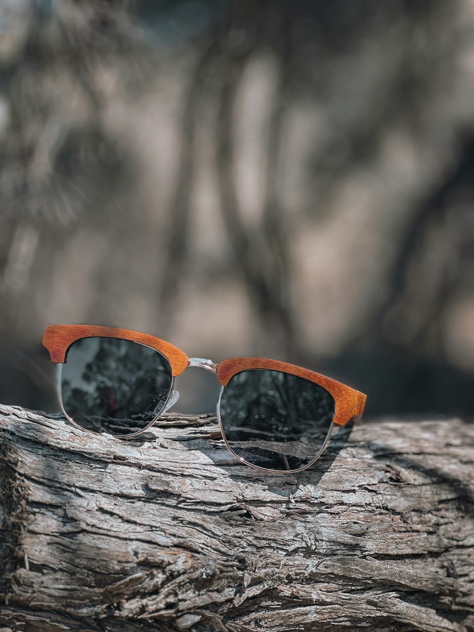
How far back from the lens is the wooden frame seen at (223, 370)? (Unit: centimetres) About 24.1 cm
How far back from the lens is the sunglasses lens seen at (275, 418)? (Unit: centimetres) About 23.4 cm
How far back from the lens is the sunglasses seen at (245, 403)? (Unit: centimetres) About 23.8 cm
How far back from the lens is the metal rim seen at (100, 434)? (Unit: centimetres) About 23.6 cm
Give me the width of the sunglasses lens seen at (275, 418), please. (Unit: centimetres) About 4.7 cm
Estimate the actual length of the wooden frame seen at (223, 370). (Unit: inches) About 5.7 in
